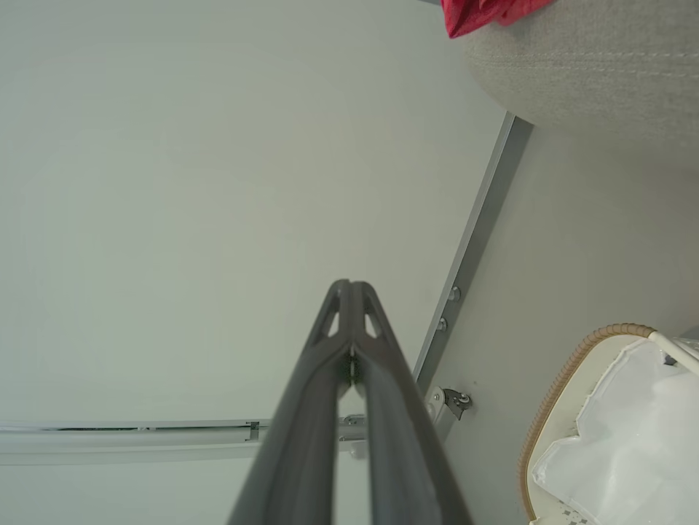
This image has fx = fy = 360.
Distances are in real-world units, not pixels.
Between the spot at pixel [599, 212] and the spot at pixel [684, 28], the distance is 0.493 metres.
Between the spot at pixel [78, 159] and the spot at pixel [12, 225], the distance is 0.179 metres.
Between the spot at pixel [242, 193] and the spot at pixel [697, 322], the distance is 0.689 metres.
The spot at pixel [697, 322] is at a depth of 0.416 metres.
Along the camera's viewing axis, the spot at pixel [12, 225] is 0.590 metres out.
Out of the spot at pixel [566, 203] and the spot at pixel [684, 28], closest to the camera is the spot at pixel [684, 28].
